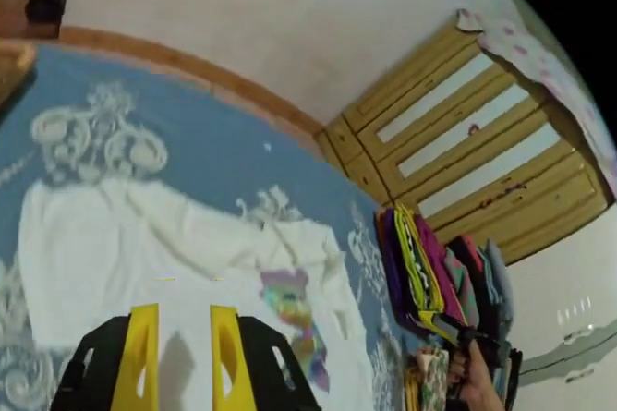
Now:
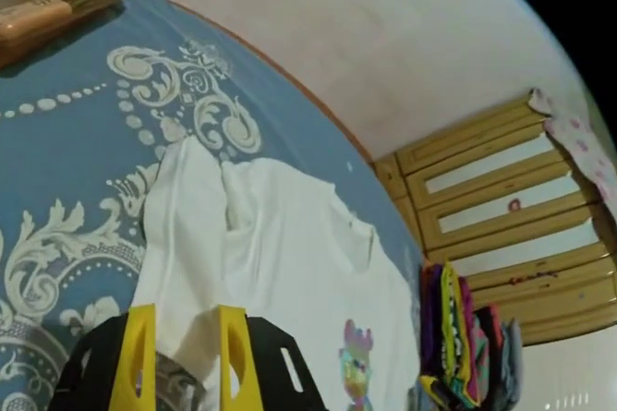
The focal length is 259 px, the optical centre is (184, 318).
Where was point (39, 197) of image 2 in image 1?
[5, 247]
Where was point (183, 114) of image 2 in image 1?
[96, 158]
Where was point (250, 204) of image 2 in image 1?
[159, 210]
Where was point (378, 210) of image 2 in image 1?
[308, 177]
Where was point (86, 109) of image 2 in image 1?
[23, 177]
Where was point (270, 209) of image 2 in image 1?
[177, 209]
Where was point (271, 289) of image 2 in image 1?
[187, 269]
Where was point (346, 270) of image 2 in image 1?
[270, 237]
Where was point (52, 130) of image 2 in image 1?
[4, 200]
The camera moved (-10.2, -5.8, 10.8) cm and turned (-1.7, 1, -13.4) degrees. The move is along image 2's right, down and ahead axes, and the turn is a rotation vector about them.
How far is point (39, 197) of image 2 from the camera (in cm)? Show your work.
Same point in image 1: (5, 247)
Lens distortion: too large to triangulate
Depth ≈ 22.6 cm
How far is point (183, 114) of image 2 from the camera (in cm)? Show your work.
Same point in image 1: (96, 158)
Lens distortion: too large to triangulate
Depth ≈ 32.9 cm
